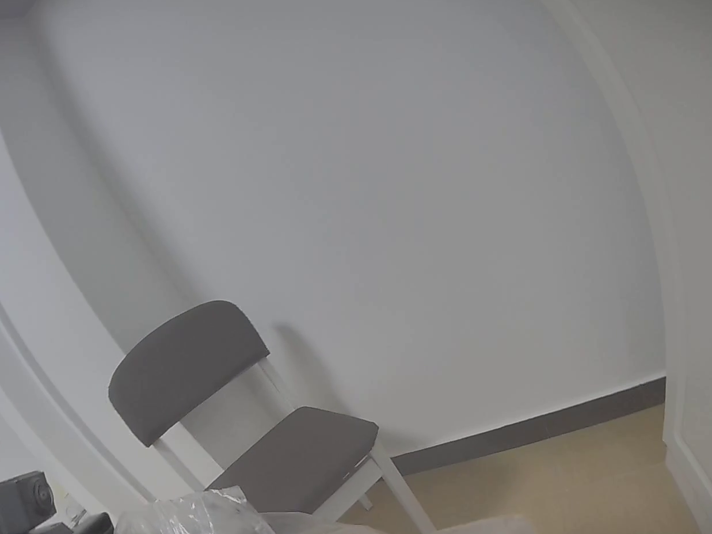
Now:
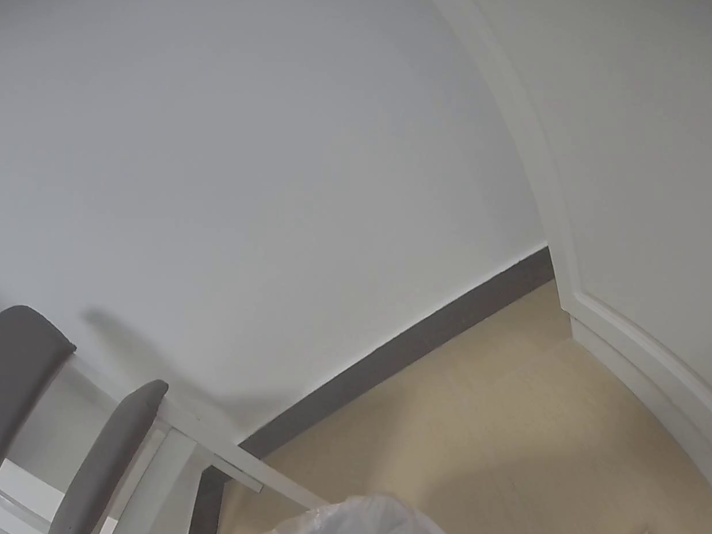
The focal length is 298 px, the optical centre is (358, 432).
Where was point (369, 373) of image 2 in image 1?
[492, 442]
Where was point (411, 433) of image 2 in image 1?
[516, 503]
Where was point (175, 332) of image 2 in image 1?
[350, 365]
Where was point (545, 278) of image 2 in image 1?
[657, 402]
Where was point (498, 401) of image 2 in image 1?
[592, 498]
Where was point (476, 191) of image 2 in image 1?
[620, 321]
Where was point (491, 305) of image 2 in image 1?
[606, 414]
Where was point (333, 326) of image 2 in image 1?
[478, 398]
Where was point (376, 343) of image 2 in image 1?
[506, 420]
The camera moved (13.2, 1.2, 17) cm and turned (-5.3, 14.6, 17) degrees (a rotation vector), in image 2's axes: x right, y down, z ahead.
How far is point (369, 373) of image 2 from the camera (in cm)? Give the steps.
Match in image 1: (492, 442)
Lens distortion: too large to triangulate
Depth ≈ 76.9 cm
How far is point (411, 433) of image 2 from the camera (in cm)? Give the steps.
Match in image 1: (516, 503)
Lens distortion: too large to triangulate
Depth ≈ 63.5 cm
